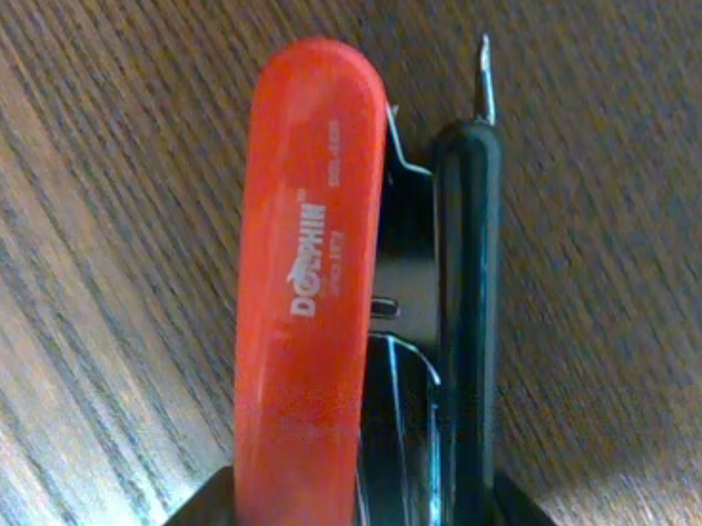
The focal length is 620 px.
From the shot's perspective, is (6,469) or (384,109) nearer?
(384,109)

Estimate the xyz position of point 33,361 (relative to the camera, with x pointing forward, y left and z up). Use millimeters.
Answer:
(96, 49, -15)

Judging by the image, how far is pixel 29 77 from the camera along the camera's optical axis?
0.298 ft

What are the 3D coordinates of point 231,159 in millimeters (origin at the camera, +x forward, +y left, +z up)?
(92, 17, 15)

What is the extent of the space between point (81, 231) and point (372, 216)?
4.8 centimetres

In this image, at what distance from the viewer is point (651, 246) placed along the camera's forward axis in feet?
0.306

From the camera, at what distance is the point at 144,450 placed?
98mm

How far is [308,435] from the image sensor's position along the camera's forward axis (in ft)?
0.247

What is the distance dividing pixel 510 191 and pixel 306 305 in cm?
3.8

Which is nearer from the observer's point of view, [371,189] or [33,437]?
[371,189]

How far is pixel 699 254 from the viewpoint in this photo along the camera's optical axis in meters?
0.093

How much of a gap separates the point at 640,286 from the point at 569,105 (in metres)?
0.030

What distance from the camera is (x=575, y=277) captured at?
0.308 ft

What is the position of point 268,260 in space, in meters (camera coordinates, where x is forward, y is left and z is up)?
(0.073, 0.010, 0.000)

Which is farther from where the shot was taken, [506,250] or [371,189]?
[506,250]

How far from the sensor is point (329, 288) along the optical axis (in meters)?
0.073

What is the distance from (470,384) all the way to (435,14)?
5.3 centimetres

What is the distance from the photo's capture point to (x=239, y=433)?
7.7 centimetres

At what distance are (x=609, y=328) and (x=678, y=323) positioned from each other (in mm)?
11

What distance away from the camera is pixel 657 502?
0.324ft
